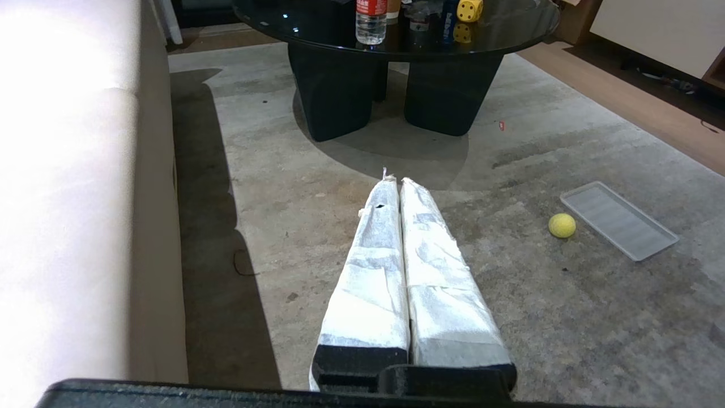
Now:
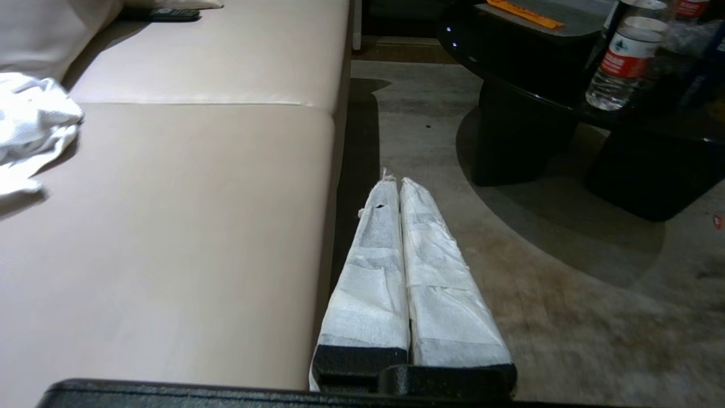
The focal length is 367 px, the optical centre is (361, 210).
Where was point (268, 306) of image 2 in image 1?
[79, 244]
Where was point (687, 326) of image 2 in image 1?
[489, 203]
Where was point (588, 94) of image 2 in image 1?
[357, 35]
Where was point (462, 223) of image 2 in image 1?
[309, 176]
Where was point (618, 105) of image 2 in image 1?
[381, 39]
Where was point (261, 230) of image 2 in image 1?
[64, 192]
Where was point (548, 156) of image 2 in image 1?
[368, 102]
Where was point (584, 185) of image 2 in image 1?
[406, 121]
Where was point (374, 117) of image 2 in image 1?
[209, 103]
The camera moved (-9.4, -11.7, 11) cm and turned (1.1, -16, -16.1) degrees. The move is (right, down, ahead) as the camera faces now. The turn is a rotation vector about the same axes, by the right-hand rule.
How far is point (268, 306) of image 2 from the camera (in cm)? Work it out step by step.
Match in image 1: (79, 244)
Lens distortion: small
With the camera's turn undone = (79, 244) rotated by (-1.1, 16, 16.1) degrees = (216, 191)
Shift in y = 191 − 306 = -115 px
Pixels from centre = 191 − 210 = -19 px
Depth = (focal length × move down − pixels from centre × move ahead) / shift = (367 × (-11.7) − (-19) × 11) / (-115) = (-4293.9 − (-209)) / (-115) = -4084.9 / (-115) = 35.5 cm
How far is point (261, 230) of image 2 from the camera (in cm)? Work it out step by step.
Match in image 1: (64, 192)
Lens distortion: small
With the camera's turn undone = (64, 192) rotated by (-1.1, 16, 16.1) degrees = (217, 145)
Shift in y = 145 − 230 = -85 px
Pixels from centre = 145 − 210 = -65 px
Depth = (focal length × move down − pixels from centre × move ahead) / shift = (367 × (-11.7) − (-65) × 11) / (-85) = (-4293.9 − (-715)) / (-85) = -3578.9 / (-85) = 42.1 cm
